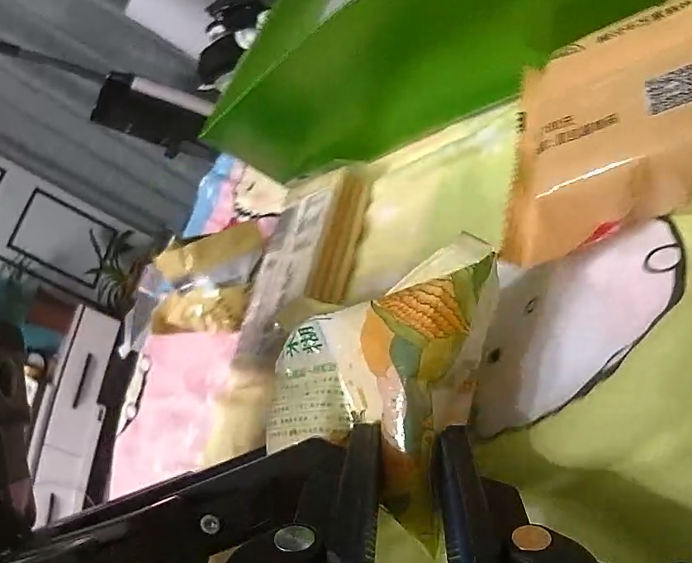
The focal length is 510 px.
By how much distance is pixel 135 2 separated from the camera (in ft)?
3.049

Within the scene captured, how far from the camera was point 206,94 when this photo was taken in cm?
136.5

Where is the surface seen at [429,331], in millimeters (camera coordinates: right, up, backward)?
(19, -11, -113)

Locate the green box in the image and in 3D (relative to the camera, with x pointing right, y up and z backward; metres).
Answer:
(490, 18), at (0.046, 0.090, -0.151)

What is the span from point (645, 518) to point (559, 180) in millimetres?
78

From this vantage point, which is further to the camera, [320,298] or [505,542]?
[320,298]

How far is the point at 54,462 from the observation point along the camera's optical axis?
1682 millimetres

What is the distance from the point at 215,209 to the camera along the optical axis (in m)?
0.387

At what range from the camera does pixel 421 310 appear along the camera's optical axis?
0.116m

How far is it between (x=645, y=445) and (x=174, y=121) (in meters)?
1.373

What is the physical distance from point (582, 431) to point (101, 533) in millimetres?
111

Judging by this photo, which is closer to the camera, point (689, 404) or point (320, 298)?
point (689, 404)

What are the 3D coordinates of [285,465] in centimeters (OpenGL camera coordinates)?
(-1.5, -4.4, -11.7)

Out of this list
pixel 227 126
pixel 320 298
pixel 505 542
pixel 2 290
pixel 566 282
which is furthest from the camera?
pixel 2 290

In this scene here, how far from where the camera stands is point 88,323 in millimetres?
1915

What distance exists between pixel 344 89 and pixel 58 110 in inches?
75.40

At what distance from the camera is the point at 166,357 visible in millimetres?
329

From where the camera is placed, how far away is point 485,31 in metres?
0.157
